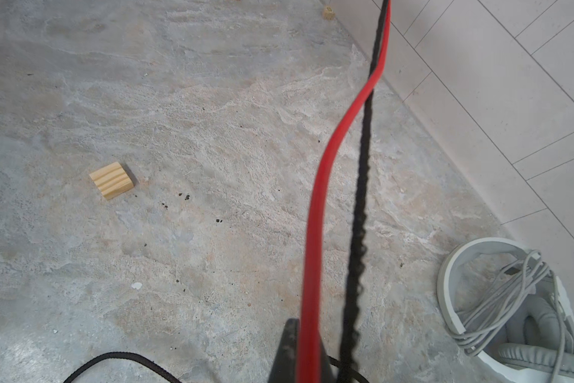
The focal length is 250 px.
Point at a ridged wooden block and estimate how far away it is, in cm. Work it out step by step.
Location: (111, 180)
Edges: (105, 166), (119, 194)
Apparent size = √((119 - 105)² + (194 - 166)²) = 31 px
True size ≈ 3.3 cm
Distance from the camera = focal length · true size / apparent size = 250 · 3.3 / 31 = 26.6 cm
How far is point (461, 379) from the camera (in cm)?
35.3
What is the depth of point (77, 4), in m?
0.37
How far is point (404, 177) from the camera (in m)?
0.48
